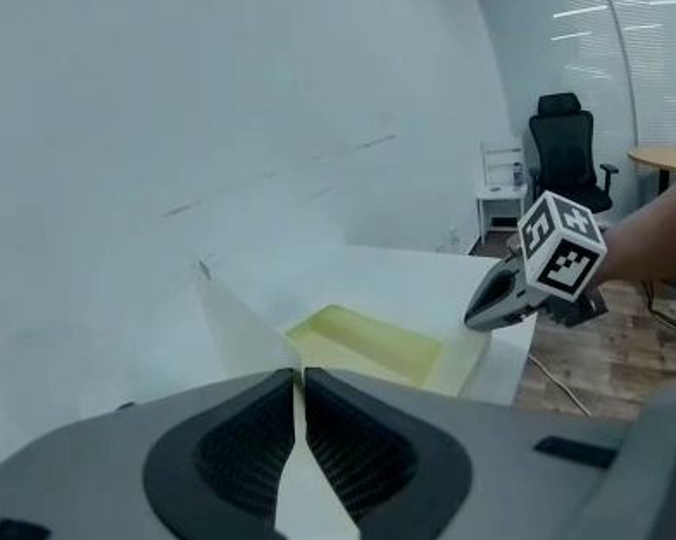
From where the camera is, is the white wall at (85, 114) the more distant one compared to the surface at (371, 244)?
no

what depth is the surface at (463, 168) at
71.4 inches

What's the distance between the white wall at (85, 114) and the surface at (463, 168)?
83.8 inches

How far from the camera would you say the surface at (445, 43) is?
62.5 inches

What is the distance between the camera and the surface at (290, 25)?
25.5 inches

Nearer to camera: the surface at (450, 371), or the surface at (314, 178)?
the surface at (450, 371)

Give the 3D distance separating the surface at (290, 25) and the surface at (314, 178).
21.7 inches

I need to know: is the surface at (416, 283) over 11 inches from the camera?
yes

